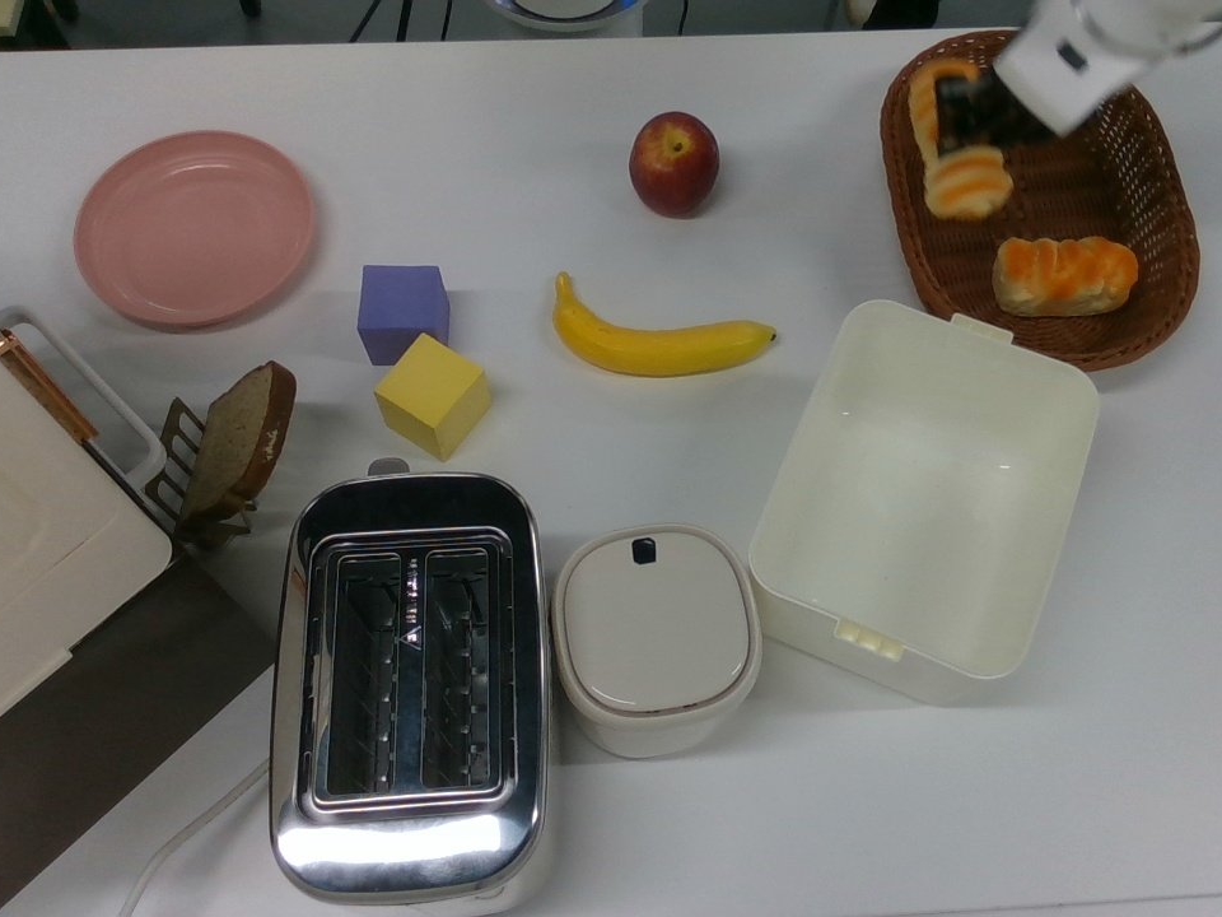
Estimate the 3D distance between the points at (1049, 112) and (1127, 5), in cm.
7.2
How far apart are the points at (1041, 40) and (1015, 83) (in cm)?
2.9
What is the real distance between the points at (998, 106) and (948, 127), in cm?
4.2
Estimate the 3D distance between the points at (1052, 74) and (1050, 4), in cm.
4.5
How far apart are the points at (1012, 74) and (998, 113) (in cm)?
12.2
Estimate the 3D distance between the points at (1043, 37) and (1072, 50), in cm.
2.0
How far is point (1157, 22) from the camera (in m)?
0.668
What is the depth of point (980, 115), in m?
0.849
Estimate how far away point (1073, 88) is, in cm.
69.7
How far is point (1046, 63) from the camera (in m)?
0.696
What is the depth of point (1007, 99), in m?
0.811
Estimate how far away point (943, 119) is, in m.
0.833
